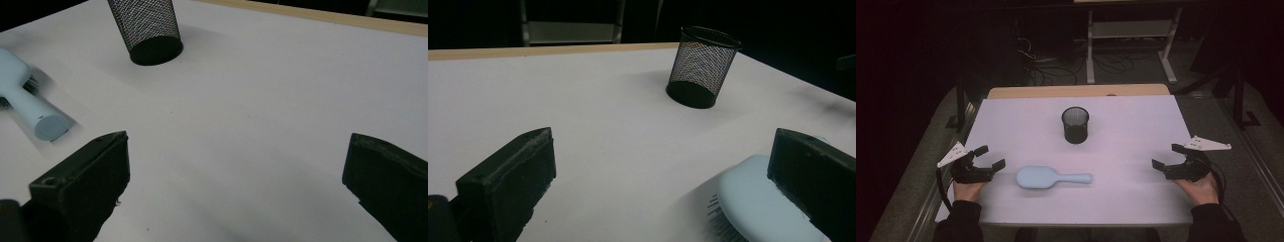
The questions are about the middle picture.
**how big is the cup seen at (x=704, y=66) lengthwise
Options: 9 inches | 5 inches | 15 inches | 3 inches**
5 inches

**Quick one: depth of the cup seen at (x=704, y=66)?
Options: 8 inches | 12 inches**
12 inches

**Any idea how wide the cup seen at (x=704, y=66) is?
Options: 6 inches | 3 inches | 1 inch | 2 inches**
3 inches

